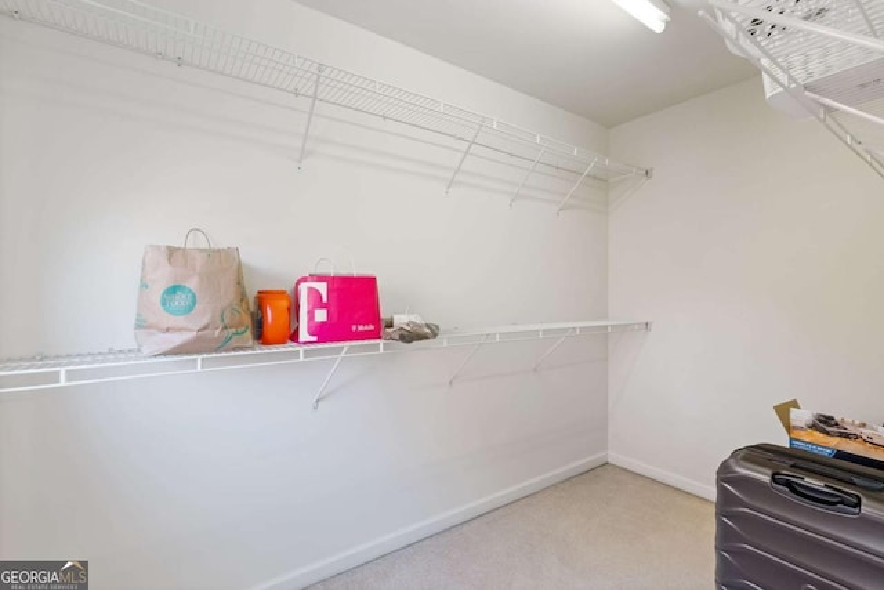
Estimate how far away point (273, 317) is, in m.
1.54
